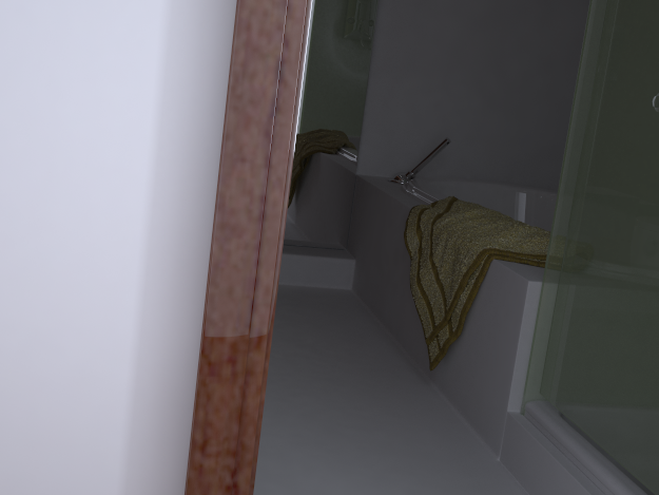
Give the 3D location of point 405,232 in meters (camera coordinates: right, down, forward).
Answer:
(0.24, -0.05, 2.99)

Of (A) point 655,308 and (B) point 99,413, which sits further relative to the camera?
(A) point 655,308

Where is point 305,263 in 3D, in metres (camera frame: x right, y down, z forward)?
(-0.10, 0.06, 3.77)

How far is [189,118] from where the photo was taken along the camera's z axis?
3.69ft

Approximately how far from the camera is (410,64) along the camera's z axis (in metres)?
3.87

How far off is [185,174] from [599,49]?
1.29 meters

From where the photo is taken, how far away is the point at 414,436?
7.86 feet

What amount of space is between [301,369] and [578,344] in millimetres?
935

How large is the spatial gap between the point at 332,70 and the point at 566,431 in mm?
2082

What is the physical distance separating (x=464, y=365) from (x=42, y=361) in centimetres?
161

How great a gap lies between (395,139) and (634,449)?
2249 mm

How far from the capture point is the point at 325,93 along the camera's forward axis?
3.80 m

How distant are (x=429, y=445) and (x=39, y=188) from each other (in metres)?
1.49

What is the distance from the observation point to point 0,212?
111 cm

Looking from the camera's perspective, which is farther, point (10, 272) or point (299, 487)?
point (299, 487)

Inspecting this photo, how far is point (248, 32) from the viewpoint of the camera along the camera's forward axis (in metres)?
1.07

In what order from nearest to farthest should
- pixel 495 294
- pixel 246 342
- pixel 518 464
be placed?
pixel 246 342 → pixel 518 464 → pixel 495 294

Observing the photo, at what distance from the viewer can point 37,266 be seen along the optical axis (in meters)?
1.13

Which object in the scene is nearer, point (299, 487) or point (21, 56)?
point (21, 56)

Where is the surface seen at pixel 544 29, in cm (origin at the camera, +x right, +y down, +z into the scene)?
(90, -92, 395)

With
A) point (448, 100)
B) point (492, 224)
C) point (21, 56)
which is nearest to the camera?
point (21, 56)

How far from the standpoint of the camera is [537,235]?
2.52m

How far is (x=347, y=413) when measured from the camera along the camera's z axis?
98.0 inches
